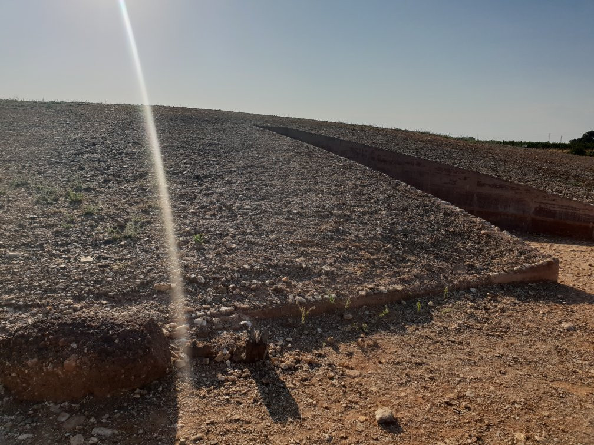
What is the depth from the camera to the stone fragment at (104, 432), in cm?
269.5
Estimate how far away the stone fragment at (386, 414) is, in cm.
303.9
